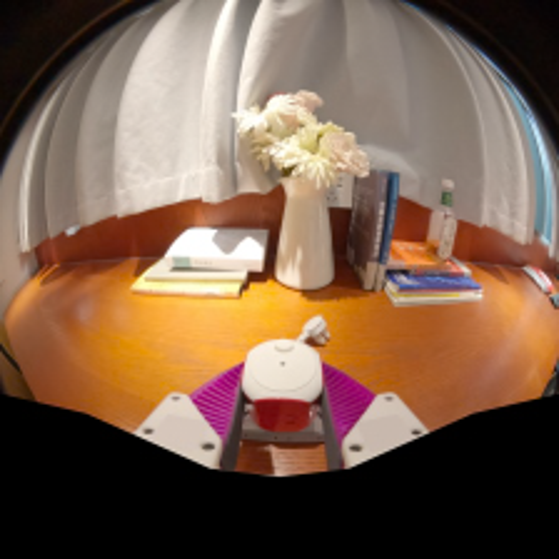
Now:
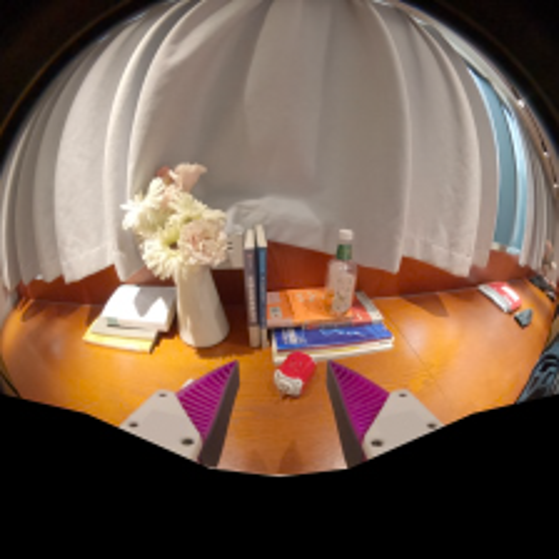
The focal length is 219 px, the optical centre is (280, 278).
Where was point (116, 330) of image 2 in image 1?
[185, 274]
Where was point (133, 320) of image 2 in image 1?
[215, 258]
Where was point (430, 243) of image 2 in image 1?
[496, 211]
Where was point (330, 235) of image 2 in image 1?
[425, 189]
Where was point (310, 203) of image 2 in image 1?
[406, 157]
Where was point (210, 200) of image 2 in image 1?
hidden
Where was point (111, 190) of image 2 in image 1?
[215, 101]
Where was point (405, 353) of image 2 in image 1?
[491, 305]
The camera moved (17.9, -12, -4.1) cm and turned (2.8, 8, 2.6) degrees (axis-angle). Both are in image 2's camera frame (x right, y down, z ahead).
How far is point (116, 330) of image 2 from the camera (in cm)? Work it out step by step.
In image 1: (185, 274)
Lens distortion: too large to triangulate
Depth by eye ≈ 45.5 cm
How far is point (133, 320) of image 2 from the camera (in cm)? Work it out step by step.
In image 1: (215, 258)
Lens distortion: too large to triangulate
Depth by eye ≈ 45.8 cm
